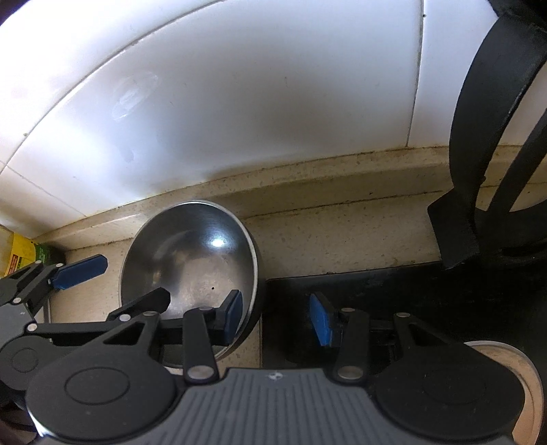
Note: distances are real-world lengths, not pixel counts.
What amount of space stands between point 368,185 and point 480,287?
0.380 ft

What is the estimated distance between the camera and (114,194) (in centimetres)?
20.7

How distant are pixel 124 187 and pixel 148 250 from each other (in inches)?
2.87

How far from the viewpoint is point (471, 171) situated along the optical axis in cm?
9.2

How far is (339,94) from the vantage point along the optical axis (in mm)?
121

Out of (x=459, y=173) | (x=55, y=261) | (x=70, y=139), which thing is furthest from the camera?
(x=55, y=261)

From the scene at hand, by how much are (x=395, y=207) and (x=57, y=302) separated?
18.08 inches

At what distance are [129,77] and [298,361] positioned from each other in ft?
0.68

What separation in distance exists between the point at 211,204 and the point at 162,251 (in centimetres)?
6.1

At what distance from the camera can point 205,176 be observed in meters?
0.19

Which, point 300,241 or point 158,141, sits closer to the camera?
point 158,141

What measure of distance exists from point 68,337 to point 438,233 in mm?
242

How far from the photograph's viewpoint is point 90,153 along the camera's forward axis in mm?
152

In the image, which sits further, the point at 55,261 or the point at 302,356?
the point at 55,261

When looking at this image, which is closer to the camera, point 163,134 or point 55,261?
point 163,134

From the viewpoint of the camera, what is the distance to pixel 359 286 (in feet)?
0.56

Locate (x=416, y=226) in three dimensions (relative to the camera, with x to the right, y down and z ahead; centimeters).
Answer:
(10.9, -1.0, 17.4)

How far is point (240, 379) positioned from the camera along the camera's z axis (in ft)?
0.18

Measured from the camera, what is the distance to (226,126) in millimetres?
145

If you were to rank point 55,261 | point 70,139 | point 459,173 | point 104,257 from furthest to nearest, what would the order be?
1. point 55,261
2. point 104,257
3. point 70,139
4. point 459,173

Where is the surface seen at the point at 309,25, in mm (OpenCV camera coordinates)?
(16, -95, 84)

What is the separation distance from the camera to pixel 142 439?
32 millimetres

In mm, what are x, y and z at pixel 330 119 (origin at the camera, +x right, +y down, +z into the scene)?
(34, -72, 140)
